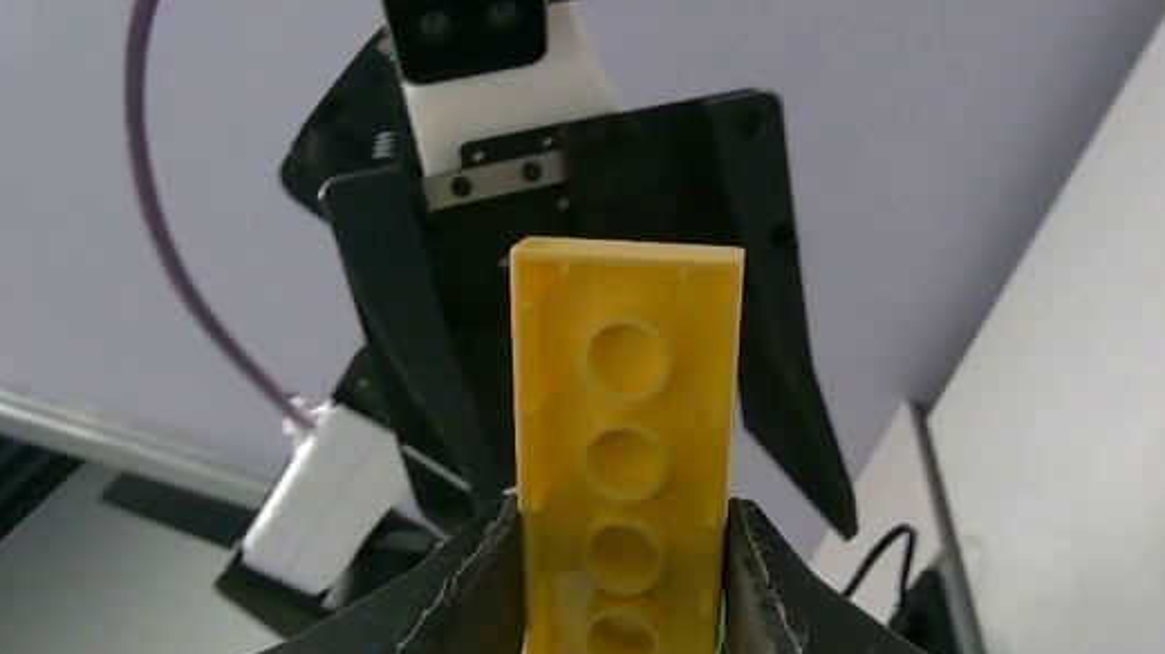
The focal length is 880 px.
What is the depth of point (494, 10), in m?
0.22
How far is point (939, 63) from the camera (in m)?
0.62
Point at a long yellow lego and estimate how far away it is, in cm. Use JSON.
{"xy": [628, 325], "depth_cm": 12.2}
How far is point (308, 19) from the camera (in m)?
0.65
